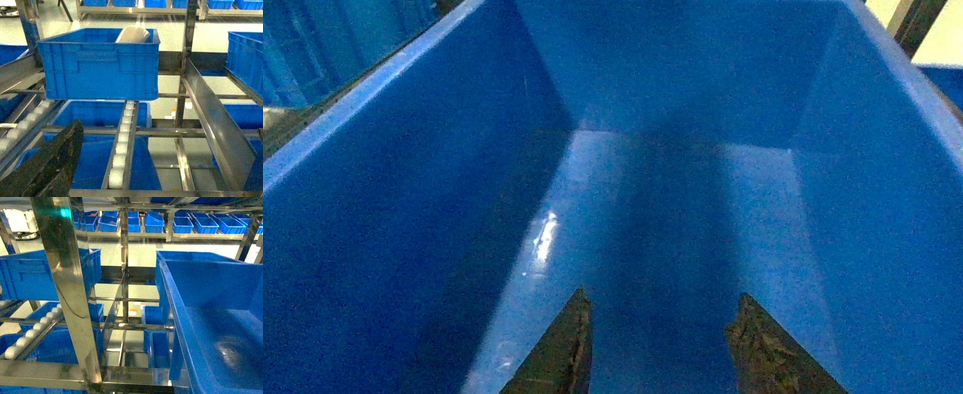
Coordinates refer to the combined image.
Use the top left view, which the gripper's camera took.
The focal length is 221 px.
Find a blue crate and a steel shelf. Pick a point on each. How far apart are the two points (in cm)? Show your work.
Blue crate: at (99, 62), depth: about 57.4 cm
Steel shelf: at (189, 40), depth: about 93.0 cm
Difference across the image: about 31.1 cm
Depth difference = 93.0 - 57.4 = 35.6 cm
Straight-line distance = sqrt(difference across the image^2 + depth difference^2) = sqrt(31.1^2 + 35.6^2) = 47.3 cm
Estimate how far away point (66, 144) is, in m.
0.082
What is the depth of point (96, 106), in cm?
112.5
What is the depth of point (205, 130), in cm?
56.2
